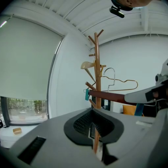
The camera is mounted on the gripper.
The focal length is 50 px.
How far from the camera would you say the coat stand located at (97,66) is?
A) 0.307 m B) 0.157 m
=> A)
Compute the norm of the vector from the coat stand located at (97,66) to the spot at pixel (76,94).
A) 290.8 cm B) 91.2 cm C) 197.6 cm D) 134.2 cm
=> B)
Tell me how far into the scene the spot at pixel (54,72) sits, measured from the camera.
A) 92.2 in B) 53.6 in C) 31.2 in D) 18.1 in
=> C)
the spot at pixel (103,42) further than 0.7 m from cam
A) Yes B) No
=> A)
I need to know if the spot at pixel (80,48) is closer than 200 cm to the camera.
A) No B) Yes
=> B)
